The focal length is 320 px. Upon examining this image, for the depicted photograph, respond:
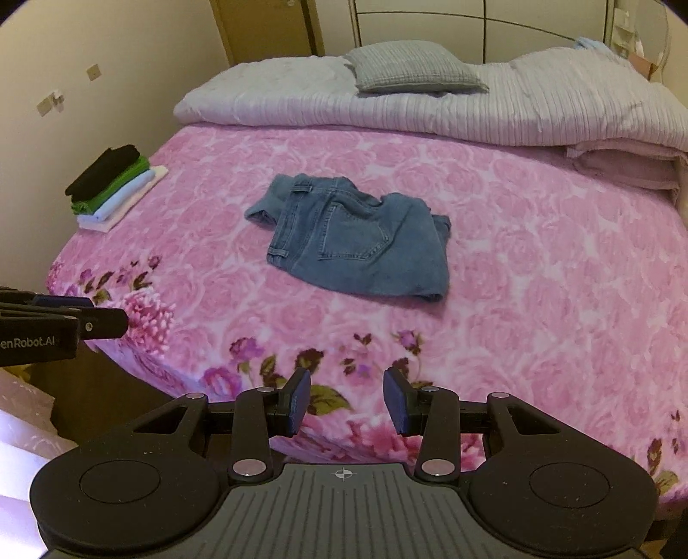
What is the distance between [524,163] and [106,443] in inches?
38.23

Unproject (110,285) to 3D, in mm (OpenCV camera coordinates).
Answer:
(-624, -34, 696)

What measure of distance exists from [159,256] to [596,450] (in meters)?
0.880

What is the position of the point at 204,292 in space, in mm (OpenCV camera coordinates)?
(-295, -13, 638)

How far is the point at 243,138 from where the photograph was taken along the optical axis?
103.0cm

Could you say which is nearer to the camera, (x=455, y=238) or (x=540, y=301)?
(x=540, y=301)

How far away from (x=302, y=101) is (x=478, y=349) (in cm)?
91.3

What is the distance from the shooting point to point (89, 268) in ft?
2.495

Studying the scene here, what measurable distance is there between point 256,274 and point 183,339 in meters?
0.200

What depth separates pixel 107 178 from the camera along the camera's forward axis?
2.477 feet

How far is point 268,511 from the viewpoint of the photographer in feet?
0.151

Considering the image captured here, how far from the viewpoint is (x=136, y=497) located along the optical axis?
4.1 cm

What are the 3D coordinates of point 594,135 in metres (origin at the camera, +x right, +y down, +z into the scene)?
(0.683, -0.444, 0.590)

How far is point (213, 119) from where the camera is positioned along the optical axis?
3.557 feet

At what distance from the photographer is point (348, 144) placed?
87.9cm

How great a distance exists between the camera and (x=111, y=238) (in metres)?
0.827

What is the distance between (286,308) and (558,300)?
1.701 feet

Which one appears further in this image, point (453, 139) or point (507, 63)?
point (507, 63)

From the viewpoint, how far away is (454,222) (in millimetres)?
658

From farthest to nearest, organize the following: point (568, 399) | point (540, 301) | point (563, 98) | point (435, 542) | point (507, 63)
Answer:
point (507, 63), point (563, 98), point (540, 301), point (568, 399), point (435, 542)

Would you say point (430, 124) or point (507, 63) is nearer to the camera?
point (430, 124)

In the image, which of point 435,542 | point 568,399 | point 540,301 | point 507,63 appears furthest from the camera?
point 507,63

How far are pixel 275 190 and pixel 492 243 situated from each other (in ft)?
1.703
